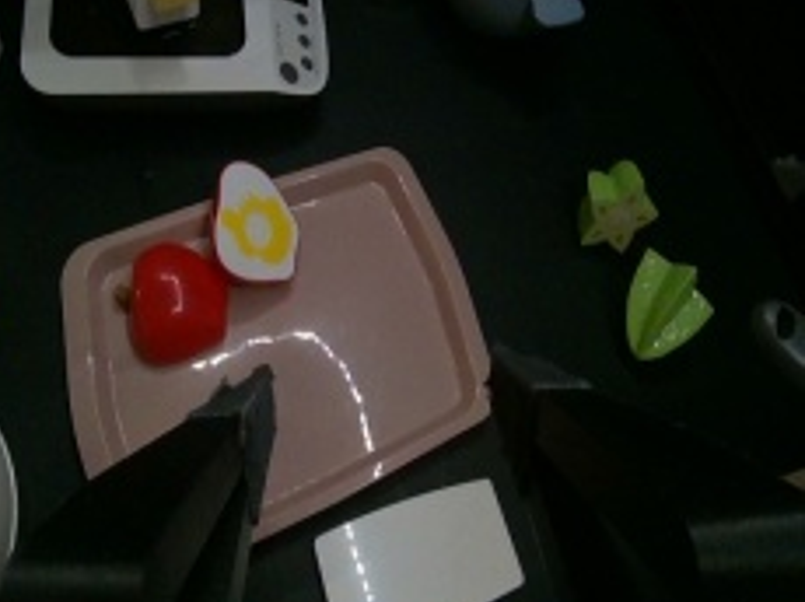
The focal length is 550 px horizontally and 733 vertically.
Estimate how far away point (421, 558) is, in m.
0.29
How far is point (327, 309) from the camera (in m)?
0.33
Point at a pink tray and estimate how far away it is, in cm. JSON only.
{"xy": [383, 309], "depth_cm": 33.4}
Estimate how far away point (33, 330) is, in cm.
29.0
